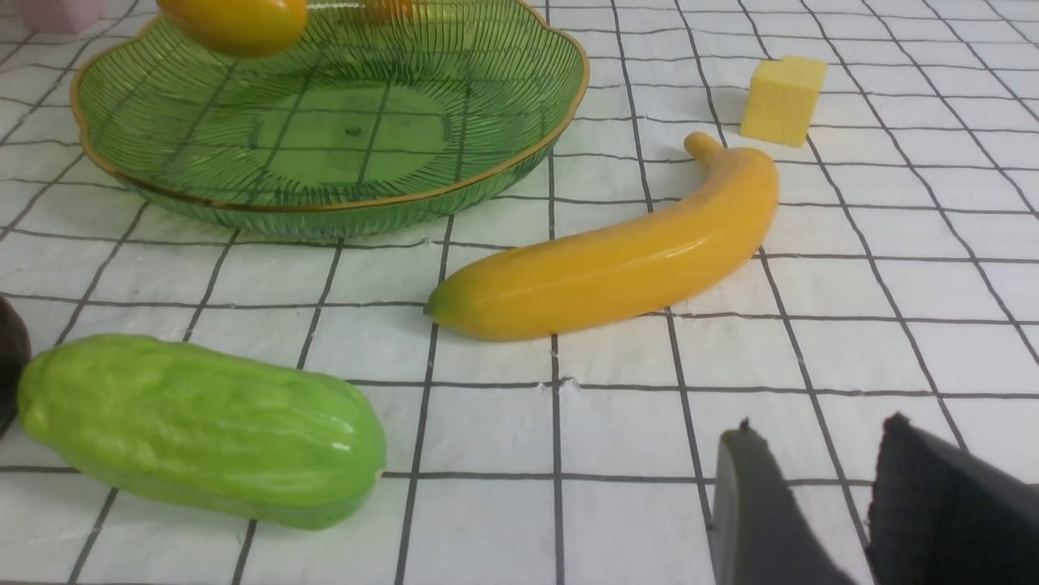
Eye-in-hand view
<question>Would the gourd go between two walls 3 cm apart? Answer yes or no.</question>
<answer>no</answer>
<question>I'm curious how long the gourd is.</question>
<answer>11 cm</answer>
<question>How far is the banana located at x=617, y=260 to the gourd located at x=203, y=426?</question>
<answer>16 cm</answer>
